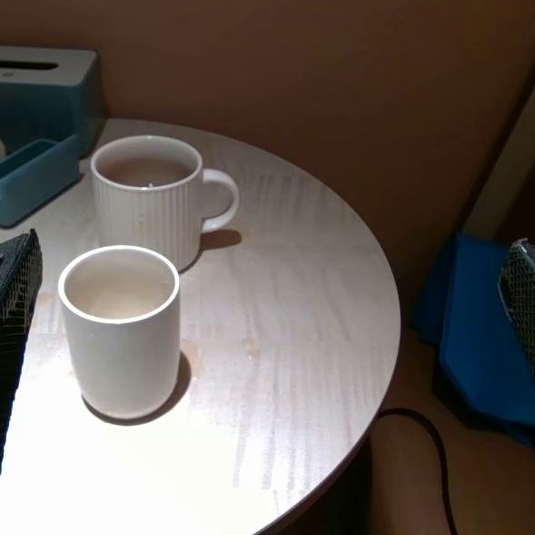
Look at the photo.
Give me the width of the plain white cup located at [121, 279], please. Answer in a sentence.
The physical width of the plain white cup located at [121, 279] comes out to 6.6 cm.

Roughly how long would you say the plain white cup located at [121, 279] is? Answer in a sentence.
A ruler laid along the plain white cup located at [121, 279] would read about 11.5 cm.

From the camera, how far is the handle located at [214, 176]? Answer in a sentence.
The handle located at [214, 176] sits 50.9 cm from the camera.

